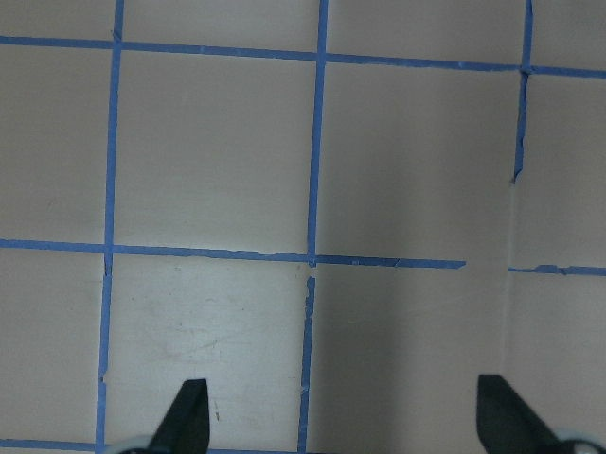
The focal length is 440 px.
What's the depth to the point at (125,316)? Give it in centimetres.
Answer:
52.0 centimetres.
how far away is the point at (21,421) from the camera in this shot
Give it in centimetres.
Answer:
52.0 centimetres.
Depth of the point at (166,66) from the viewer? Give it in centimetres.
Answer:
51.6 centimetres.
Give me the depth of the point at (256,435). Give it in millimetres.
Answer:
527 millimetres.
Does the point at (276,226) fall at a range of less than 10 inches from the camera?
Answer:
No.
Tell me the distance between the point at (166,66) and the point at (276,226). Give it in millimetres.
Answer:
228 millimetres.
